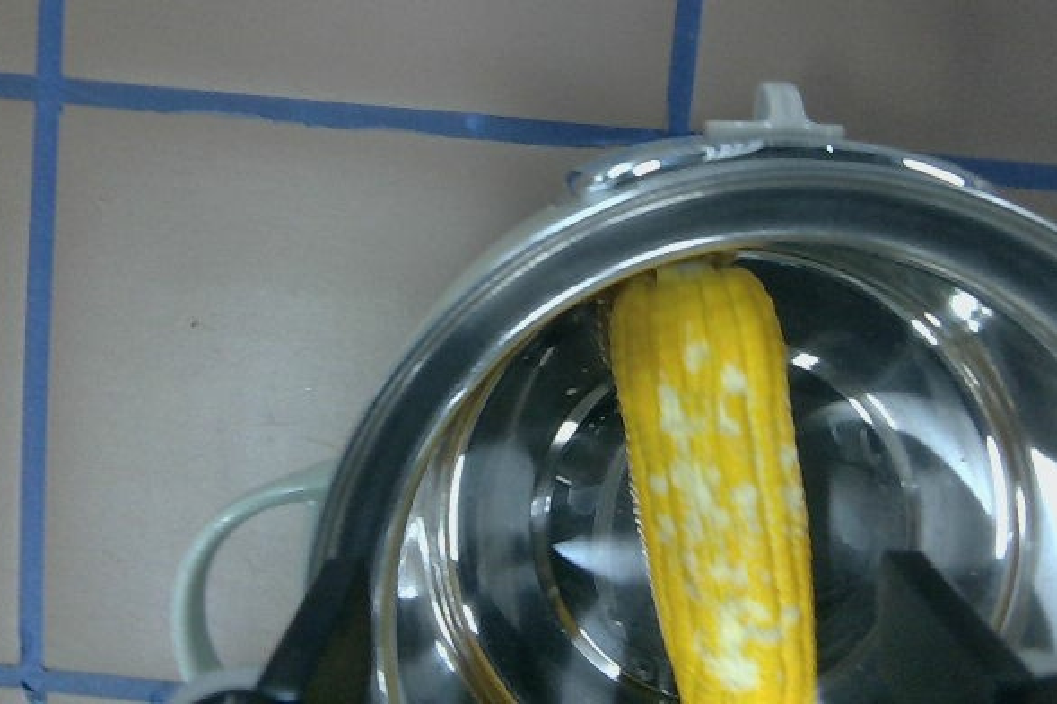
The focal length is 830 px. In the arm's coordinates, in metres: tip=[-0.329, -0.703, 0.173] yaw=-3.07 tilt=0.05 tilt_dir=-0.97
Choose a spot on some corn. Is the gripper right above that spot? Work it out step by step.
Corn: at (697, 340)
Going straight down, the gripper lands at: (597, 416)
Gap right in the image ~ 0.028 m
Gap up in the image ~ 0.034 m
Image right, in the arm's axes = (cos(yaw), sin(yaw)) = (cos(-3.07), sin(-3.07)) = (-0.997, -0.072)
Image up, in the arm's axes = (-sin(yaw), cos(yaw)) = (0.072, -0.997)
Move = gap right * image right + gap up * image up = 0.028 * (-0.997, -0.072) + 0.034 * (0.072, -0.997) = (-0.025, -0.036) m
Target = tip + move = (-0.329, -0.703) + (-0.025, -0.036) = (-0.354, -0.739) m
Distance to move = sqrt((-0.025)**2 + (-0.036)**2) = 0.044 m
Lined up (within 0.02 m)? 0.044 >= 0.02, so no
